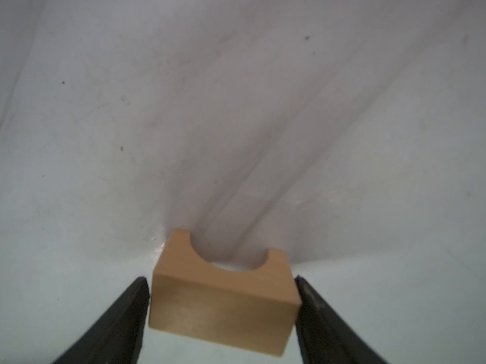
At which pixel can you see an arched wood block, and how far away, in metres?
[219,303], 0.082 metres

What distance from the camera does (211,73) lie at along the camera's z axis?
3.18 inches

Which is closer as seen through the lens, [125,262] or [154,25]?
[154,25]

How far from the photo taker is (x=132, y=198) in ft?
0.32

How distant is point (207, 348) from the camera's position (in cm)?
13.4

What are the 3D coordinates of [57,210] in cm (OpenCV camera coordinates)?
(-9.7, 1.4, 9.7)

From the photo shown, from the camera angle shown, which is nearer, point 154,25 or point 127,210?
point 154,25

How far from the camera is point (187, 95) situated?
0.08 meters

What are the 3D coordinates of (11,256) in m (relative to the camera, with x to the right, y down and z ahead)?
(-0.134, 0.040, 0.105)

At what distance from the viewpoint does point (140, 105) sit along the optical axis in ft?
0.27

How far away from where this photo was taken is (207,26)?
0.07 m

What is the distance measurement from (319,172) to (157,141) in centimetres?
7.4

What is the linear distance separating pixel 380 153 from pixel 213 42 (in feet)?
0.27

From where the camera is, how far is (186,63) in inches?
3.11

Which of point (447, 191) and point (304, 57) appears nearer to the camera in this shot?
point (304, 57)

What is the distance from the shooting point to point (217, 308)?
83 mm

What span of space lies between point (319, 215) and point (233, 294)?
0.05m

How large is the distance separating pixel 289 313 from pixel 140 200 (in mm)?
81
